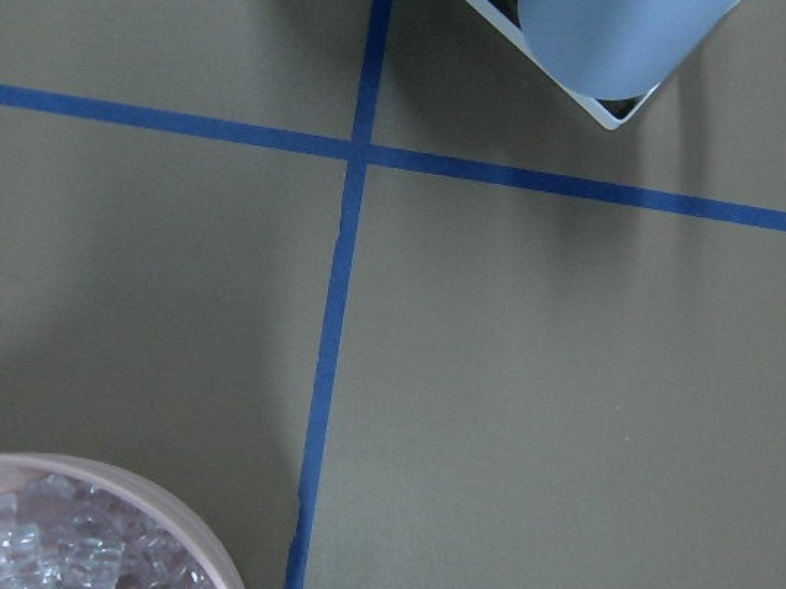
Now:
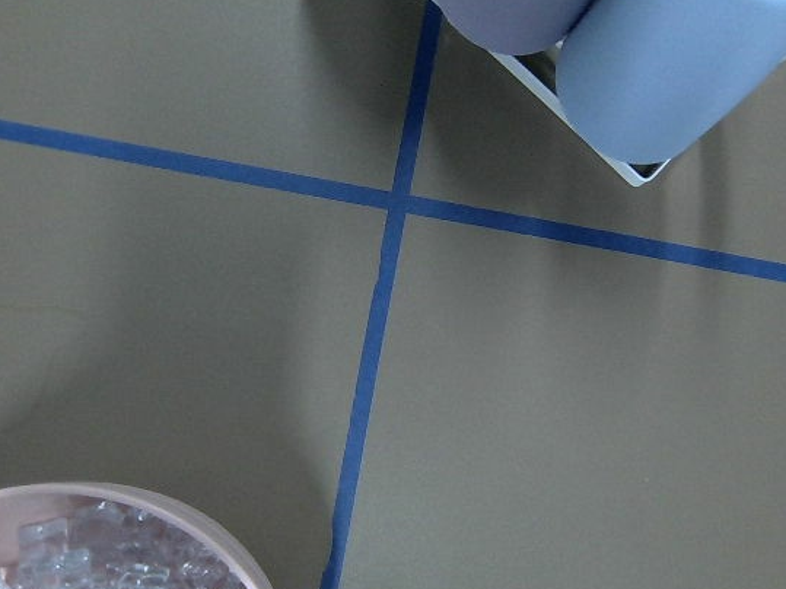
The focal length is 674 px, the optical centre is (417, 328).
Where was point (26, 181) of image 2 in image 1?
out of view
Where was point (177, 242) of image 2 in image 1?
[124, 200]
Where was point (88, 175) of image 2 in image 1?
[26, 131]
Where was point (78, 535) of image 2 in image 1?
[26, 510]
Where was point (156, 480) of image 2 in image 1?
[112, 451]
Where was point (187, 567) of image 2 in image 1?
[143, 541]
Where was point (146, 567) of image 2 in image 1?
[100, 542]
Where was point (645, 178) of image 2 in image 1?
[620, 120]
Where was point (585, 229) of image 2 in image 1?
[558, 177]
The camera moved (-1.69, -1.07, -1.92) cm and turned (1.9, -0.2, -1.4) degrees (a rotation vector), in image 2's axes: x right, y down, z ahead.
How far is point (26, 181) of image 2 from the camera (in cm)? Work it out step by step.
In image 1: out of view, so can't triangulate
Estimated depth ≈ 36.2 cm
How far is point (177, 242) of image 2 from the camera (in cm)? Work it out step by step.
In image 1: (124, 200)
Lens distortion: small
Corrected for the turn = (124, 200) rotated by (-1.9, 0.2, 1.4) degrees = (131, 216)
Shift in x = 131 − 177 = -46 px
Pixels from centre = 131 − 417 = -286 px
Depth = (focal length × move right − pixels from centre × move ahead) ÷ shift = (674 × (-1.69) − (-286) × (-1.92)) ÷ (-46) = (-1139.06 − 549.12) ÷ (-46) = -1688.18 ÷ (-46) = 36.7 cm
